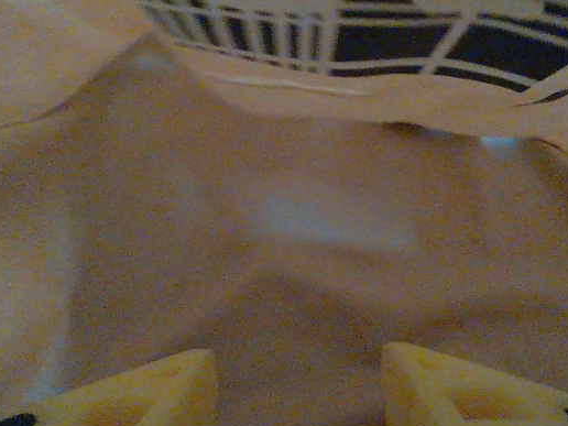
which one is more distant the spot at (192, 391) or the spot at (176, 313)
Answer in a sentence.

Comparing the spot at (192, 391) with the spot at (176, 313), the object at greater depth is the spot at (176, 313).

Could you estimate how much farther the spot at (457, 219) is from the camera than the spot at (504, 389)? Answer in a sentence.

Seen from the camera, the spot at (457, 219) lies further off than the spot at (504, 389) by about 9.1 centimetres.

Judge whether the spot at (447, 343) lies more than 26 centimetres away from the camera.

no

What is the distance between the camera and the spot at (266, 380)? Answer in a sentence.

The spot at (266, 380) appears at a camera distance of 12.7 centimetres.

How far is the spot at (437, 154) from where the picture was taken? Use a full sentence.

The camera's distance to the spot at (437, 154) comes out to 17.6 centimetres.

